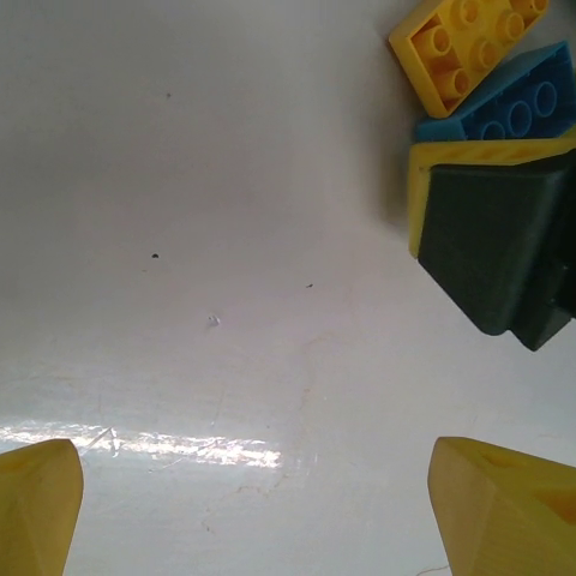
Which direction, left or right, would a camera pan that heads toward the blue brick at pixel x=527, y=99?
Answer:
right
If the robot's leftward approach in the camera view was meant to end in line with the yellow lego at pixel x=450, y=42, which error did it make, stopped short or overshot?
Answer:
overshot
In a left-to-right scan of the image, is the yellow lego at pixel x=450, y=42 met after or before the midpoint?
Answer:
after
